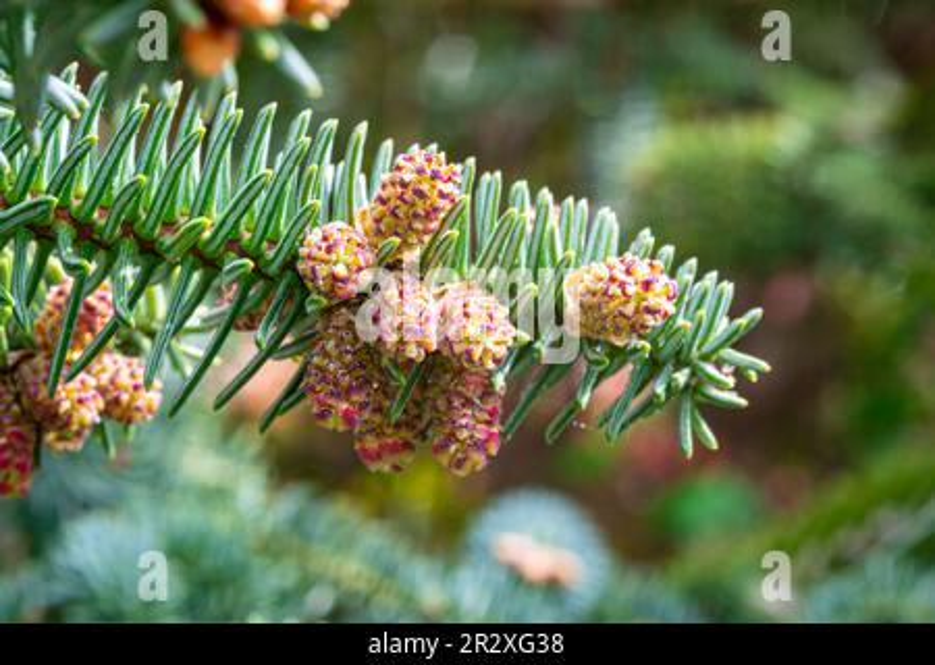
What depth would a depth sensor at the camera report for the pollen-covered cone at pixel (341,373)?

Close to 7.9 inches.

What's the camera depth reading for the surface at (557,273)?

I'd estimate 8.1 inches.

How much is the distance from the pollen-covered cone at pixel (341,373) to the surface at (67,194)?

Estimated: 1.5 inches.

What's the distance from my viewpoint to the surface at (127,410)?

Around 8.5 inches.

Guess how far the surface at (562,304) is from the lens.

The camera is 8.2 inches from the surface at (562,304).

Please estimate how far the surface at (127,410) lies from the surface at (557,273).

Approximately 2.2 inches.

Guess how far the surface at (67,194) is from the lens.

That's 7.8 inches.

